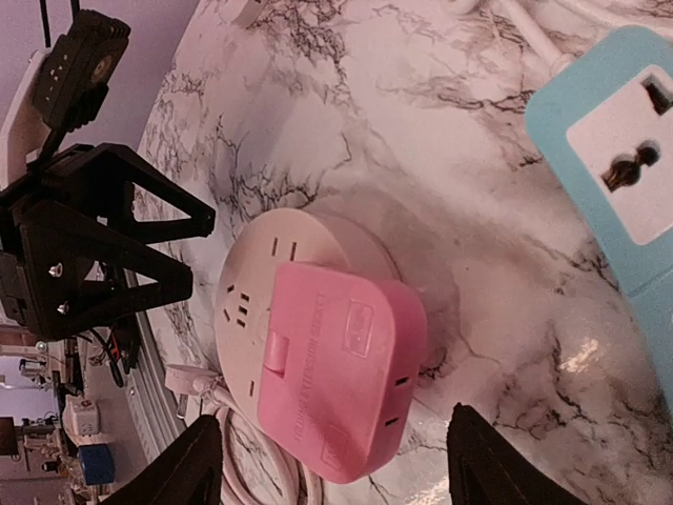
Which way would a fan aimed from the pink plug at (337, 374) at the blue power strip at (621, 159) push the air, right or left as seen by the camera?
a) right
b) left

a) right

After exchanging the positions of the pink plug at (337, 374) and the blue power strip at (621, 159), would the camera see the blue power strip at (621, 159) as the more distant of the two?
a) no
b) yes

b) yes

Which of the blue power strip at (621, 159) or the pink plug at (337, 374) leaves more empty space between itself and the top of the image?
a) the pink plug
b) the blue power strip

a) the pink plug

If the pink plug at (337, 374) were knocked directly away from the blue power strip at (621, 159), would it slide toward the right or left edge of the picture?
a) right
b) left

b) left

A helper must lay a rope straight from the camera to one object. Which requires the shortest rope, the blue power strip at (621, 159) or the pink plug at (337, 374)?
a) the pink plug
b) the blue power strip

b) the blue power strip

